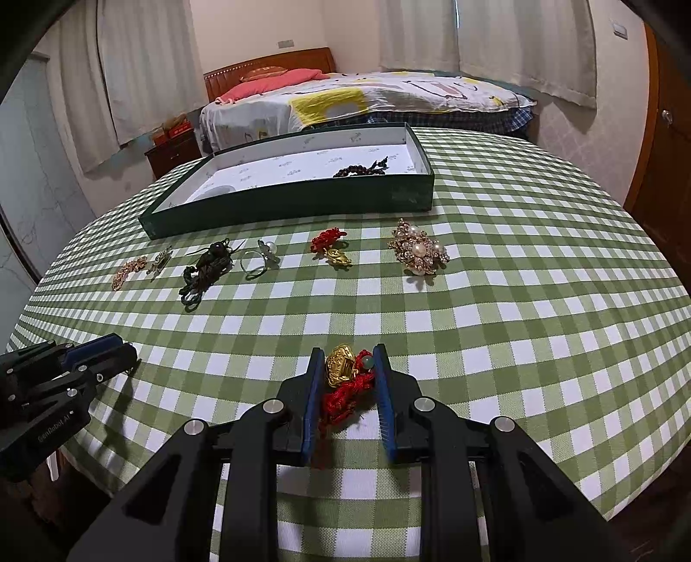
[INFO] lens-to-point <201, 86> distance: 60.6 inches.
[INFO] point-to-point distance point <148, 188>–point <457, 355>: 29.4 inches.
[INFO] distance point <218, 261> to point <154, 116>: 99.1 inches.
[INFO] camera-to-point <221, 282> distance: 7.3 inches.
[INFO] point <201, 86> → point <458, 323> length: 104.9 inches.
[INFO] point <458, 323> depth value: 5.5 inches.
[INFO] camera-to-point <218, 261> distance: 7.5 inches.
